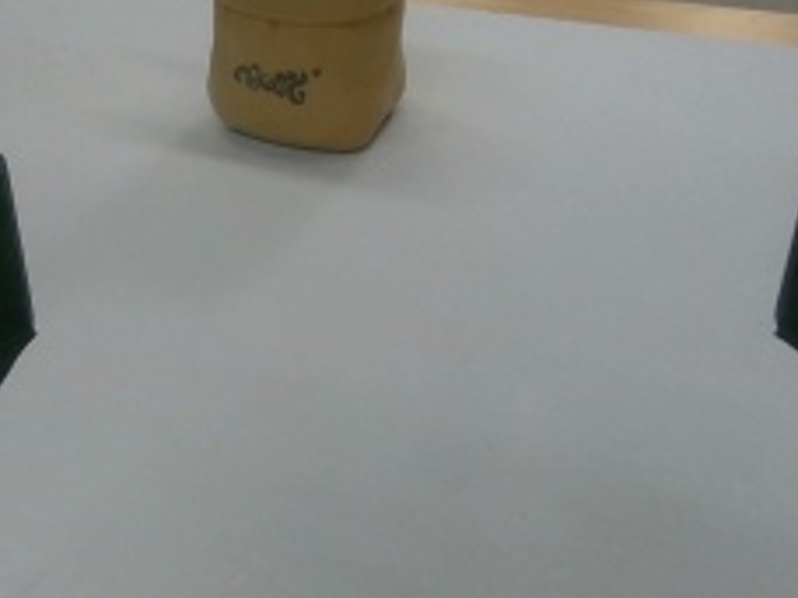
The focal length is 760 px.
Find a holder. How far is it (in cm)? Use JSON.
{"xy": [306, 36], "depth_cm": 28.9}
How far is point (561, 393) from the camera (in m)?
0.21
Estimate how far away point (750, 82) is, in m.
0.36
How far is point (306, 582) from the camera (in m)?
0.17
